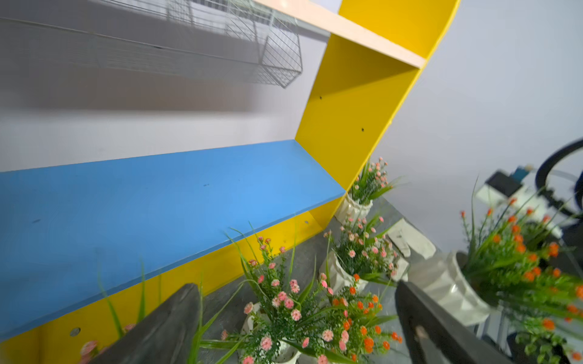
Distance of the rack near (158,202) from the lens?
Roughly 29 centimetres.
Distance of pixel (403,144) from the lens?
Roughly 74 centimetres.
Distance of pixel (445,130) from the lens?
Roughly 65 centimetres.
